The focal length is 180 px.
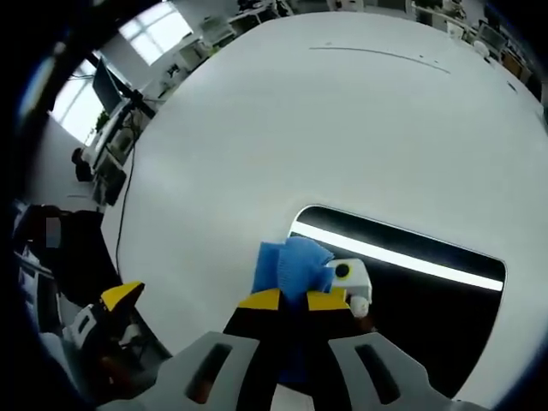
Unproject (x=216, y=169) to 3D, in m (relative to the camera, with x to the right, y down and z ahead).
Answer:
(-0.083, -0.049, 0.205)

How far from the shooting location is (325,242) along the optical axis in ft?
0.443

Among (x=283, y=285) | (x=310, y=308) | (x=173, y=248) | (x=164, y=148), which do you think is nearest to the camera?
(x=310, y=308)

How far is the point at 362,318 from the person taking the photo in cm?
10.7

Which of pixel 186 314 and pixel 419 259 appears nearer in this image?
pixel 419 259

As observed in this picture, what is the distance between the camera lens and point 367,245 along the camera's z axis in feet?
0.407

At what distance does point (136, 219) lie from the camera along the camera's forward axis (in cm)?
24.0

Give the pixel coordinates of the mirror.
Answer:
(428, 291)

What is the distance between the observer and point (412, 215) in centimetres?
12.3

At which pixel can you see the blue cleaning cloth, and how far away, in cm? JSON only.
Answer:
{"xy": [290, 267], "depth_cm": 10.7}

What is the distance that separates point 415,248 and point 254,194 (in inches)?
5.98

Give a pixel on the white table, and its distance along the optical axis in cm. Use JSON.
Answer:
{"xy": [325, 128], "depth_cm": 17.7}

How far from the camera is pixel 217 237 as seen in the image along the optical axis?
0.564 feet

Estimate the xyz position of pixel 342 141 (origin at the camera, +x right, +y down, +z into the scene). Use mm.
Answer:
(59, -67, 165)

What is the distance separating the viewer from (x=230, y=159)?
203 millimetres

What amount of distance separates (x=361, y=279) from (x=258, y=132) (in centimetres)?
19.2

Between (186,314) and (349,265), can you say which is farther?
(186,314)

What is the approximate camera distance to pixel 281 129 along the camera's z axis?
19.5 centimetres

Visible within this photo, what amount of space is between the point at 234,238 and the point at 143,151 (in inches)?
14.79

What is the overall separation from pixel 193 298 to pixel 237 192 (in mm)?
125
